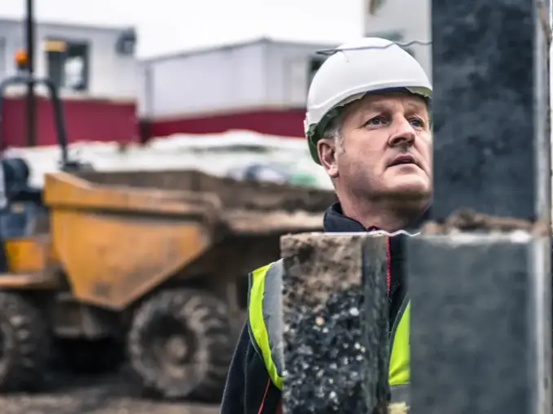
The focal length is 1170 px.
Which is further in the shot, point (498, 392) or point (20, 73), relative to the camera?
point (20, 73)

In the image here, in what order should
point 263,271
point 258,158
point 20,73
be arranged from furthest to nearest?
point 258,158 > point 20,73 > point 263,271

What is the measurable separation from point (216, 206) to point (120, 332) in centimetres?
154

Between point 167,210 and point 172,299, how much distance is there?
67 cm

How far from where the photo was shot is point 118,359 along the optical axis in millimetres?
10954

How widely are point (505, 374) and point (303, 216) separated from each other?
7623 millimetres

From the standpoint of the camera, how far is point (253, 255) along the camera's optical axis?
352 inches

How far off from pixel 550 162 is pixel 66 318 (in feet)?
27.5

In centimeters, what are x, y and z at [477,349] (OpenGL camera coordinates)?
(21, -15, -122)

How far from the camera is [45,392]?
31.2 feet

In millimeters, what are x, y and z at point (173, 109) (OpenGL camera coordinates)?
(-1991, 1889, -22717)

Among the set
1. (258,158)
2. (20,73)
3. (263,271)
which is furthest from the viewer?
(258,158)

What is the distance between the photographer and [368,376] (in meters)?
1.39

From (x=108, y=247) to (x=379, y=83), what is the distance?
707 cm

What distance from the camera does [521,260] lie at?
1.20 metres

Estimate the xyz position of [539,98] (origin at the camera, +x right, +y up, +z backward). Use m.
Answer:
(0.29, 0.12, -1.28)

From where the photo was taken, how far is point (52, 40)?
69.1ft

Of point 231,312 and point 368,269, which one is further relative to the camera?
point 231,312

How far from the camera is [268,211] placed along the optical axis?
9050 mm

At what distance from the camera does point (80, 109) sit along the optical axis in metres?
21.5

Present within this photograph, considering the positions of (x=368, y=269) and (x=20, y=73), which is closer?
(x=368, y=269)

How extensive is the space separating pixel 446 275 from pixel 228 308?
763 cm

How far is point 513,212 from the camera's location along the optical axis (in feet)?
4.11
